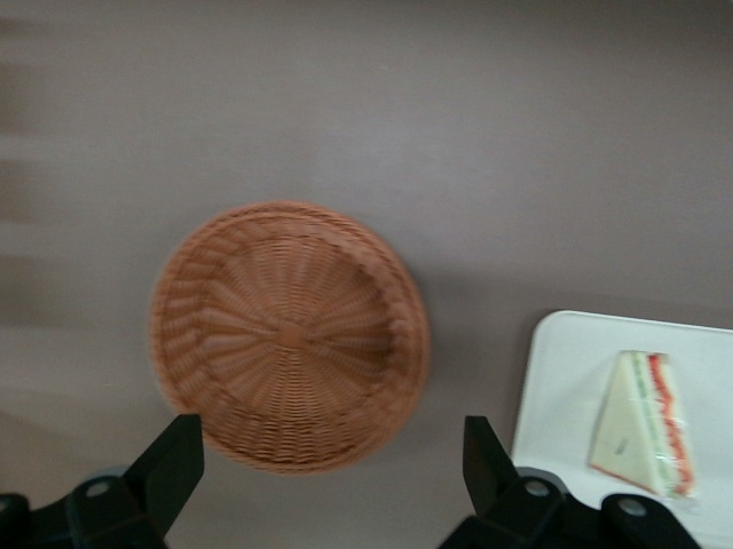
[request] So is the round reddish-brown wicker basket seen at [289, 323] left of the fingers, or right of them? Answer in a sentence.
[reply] I'd say left.
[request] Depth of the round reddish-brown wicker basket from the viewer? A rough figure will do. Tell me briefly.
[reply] Close to 19 inches.
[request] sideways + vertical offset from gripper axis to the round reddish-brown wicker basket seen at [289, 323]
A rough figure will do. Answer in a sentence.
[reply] It's 3 inches to the left and 2 inches down in the gripper's frame.
